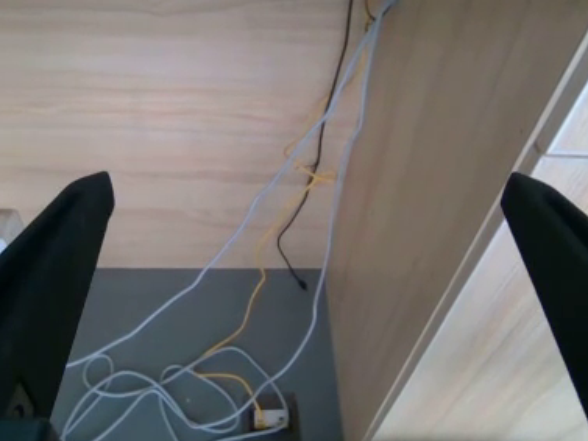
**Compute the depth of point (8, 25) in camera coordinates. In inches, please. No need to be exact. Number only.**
31

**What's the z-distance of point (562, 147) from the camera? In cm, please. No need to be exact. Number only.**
39

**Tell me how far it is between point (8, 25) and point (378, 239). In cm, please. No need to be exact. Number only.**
66

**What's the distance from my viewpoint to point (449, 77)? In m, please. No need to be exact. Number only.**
0.56

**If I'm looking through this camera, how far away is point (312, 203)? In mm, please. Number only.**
1093

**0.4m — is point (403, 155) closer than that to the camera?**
no

